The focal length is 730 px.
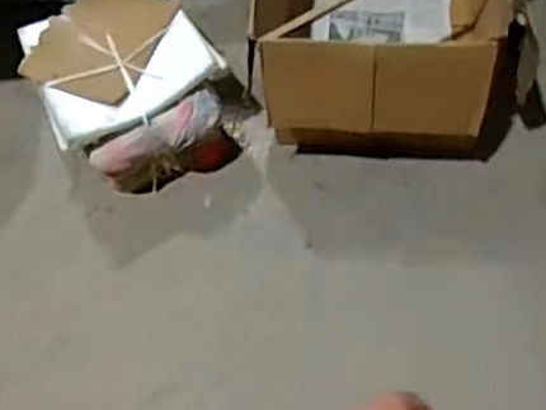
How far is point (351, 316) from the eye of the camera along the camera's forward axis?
1392 millimetres

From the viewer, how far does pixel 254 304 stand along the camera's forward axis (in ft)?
4.66

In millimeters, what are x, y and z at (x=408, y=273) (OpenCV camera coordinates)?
(263, 133, 1406)

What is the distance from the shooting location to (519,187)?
4.781 ft

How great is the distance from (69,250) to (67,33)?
450 mm

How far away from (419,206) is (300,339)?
0.34 meters

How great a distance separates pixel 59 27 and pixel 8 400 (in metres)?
0.74

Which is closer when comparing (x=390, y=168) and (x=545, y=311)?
(x=545, y=311)

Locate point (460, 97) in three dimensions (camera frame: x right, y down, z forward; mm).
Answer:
(342, -197, 1298)

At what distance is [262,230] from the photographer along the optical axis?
4.915 feet

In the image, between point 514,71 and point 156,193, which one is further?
point 156,193

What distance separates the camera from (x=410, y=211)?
4.670 ft

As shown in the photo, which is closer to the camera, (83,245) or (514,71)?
(514,71)

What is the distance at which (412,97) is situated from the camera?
4.338 ft

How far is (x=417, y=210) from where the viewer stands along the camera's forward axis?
55.91 inches

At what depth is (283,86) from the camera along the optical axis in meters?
1.40

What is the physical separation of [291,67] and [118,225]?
1.672 ft

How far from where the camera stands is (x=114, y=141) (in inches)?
56.34

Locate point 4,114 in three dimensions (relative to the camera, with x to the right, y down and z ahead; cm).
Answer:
(-60.6, -20.6, 170.3)

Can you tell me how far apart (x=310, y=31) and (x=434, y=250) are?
64.6 cm

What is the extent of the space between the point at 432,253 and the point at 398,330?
0.533 feet
